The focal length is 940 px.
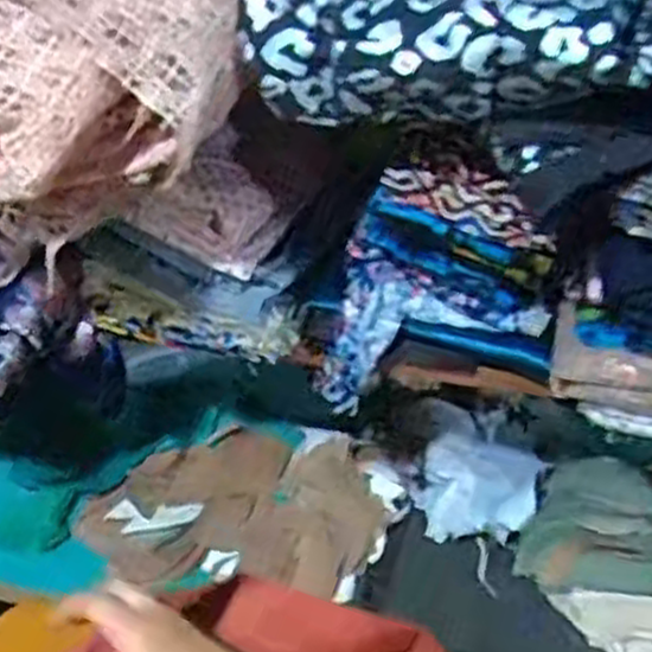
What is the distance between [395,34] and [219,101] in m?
0.117

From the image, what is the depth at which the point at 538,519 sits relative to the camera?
0.886 metres

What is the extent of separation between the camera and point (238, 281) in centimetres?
77.2

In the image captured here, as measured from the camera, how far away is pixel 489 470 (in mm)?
934

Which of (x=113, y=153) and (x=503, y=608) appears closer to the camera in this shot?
(x=113, y=153)

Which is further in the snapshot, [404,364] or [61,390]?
[61,390]

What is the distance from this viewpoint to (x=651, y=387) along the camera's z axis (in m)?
0.672

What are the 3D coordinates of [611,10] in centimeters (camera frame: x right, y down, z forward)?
(16.2, -17.9, 53.3)

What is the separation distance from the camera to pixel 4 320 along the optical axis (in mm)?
772

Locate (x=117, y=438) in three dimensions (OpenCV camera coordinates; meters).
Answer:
(-0.237, 0.128, 1.068)

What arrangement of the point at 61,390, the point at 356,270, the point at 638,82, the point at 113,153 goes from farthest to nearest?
the point at 61,390
the point at 356,270
the point at 113,153
the point at 638,82

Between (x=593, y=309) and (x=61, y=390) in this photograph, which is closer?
(x=593, y=309)

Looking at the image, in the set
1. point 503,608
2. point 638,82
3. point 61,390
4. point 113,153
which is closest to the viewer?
point 638,82

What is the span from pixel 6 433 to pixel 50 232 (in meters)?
0.483

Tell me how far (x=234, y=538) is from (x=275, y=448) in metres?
0.131

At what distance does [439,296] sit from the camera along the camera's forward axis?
0.722 metres

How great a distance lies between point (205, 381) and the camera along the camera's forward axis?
106.4cm

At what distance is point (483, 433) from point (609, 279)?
1.411ft

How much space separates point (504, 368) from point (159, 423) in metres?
0.484

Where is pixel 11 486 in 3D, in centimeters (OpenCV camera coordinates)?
(-33.3, 17.0, 99.0)

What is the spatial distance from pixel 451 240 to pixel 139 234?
0.267 meters

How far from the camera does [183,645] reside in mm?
497

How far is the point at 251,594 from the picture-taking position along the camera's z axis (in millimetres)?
623
